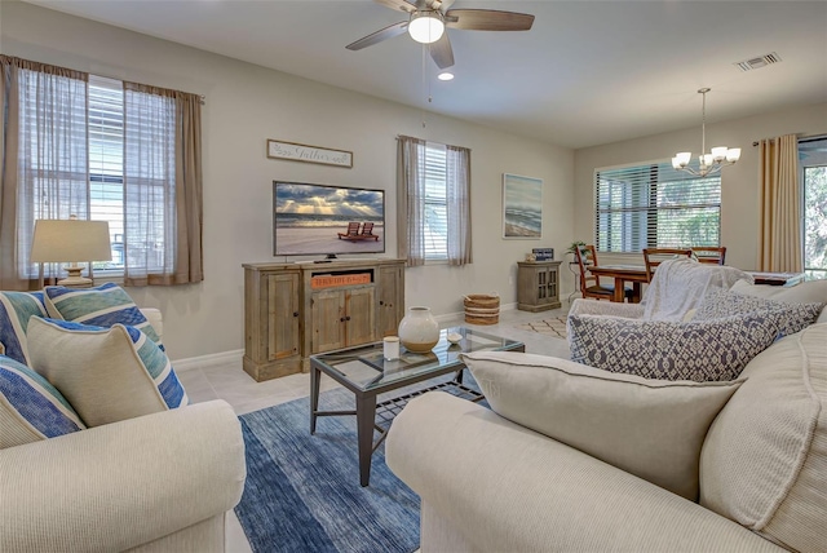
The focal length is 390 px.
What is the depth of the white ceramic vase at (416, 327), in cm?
215.0
